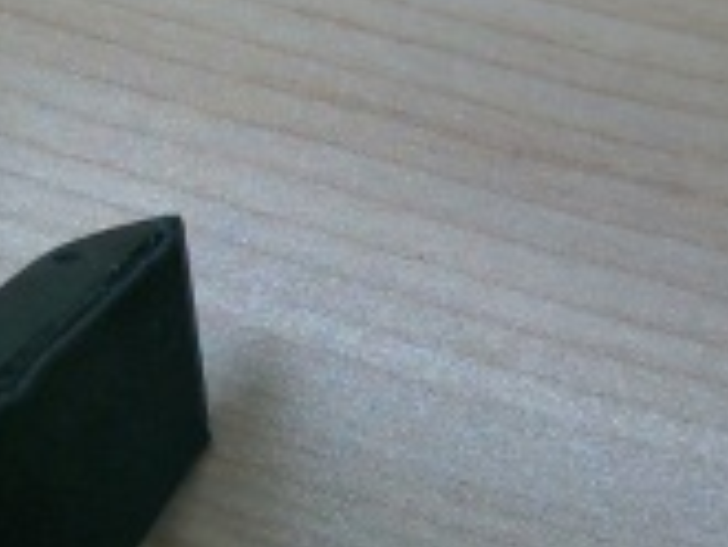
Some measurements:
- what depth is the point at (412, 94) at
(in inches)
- approximately 4.5 in
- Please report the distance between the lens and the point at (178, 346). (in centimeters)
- approximately 8.4 cm
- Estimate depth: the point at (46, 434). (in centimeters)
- approximately 6.9 cm
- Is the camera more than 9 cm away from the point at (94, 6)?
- yes
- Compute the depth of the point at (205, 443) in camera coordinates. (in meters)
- approximately 0.101 m
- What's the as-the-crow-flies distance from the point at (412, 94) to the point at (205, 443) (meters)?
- approximately 0.045 m
